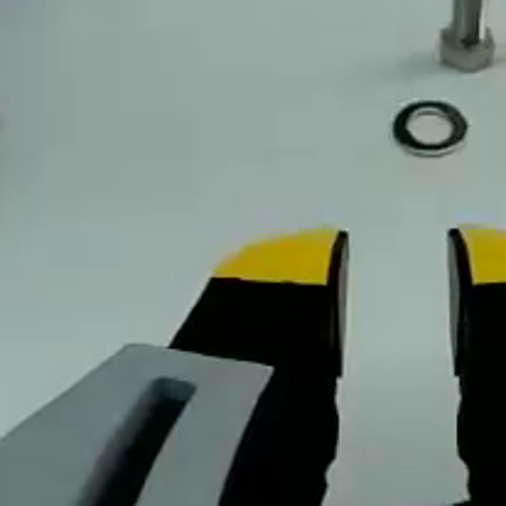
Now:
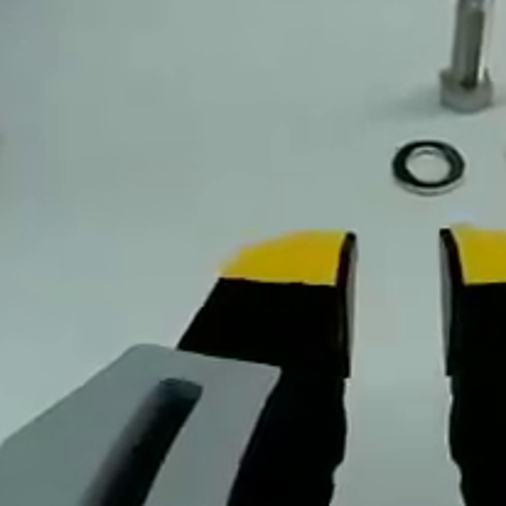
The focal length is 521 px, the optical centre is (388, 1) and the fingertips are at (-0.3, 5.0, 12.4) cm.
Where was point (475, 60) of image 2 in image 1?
[476, 18]
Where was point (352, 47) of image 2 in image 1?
[351, 11]
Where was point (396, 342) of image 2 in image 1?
[398, 319]
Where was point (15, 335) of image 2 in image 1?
[17, 323]
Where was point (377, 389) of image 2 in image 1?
[379, 365]
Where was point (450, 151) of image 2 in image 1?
[452, 112]
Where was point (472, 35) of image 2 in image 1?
out of view
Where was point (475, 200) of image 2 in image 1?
[477, 161]
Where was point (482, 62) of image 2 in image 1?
[483, 20]
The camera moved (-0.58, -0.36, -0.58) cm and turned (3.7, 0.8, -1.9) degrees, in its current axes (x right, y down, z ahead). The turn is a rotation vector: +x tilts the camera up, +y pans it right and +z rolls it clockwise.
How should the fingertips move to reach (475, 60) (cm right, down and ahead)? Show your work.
In image 1: (476, 18)
Lens distortion: small
Corrected for the turn = (476, 18) rotated by (-3.7, -0.8, 1.9) degrees = (468, 55)
Shift in x = 468 - 475 = -7 px, too small to triangulate
Depth: about 28.2 cm
Right of the camera = (x - centre x) * depth / focal length = (475 - 388) * 28.2 / 521 = 4.7 cm
Down from the camera = (y - centre y) * depth / focal length = (60 - 1) * 28.2 / 521 = 3.2 cm
Offset = (right, down, depth) - fingertips = (4.7, 3.2, 28.2) - (-0.3, 5.0, 12.4) = (5.0, -1.8, 15.8) cm
If I closed now, would that point be between the fingertips? no
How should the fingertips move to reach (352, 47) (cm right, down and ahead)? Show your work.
In image 1: (351, 11)
Lens distortion: small
Corrected for the turn = (351, 11) rotated by (-3.7, -0.8, 1.9) degrees = (343, 43)
Shift in x = 343 - 352 = -9 px, too small to triangulate
Depth: about 34.7 cm
Right of the camera = (x - centre x) * depth / focal length = (352 - 388) * 34.7 / 521 = -2.4 cm
Down from the camera = (y - centre y) * depth / focal length = (47 - 1) * 34.7 / 521 = 3.1 cm
Offset = (right, down, depth) - fingertips = (-2.4, 3.1, 34.7) - (-0.3, 5.0, 12.4) = (-2.1, -1.9, 22.3) cm
If I closed now, would that point be between the fingertips? no
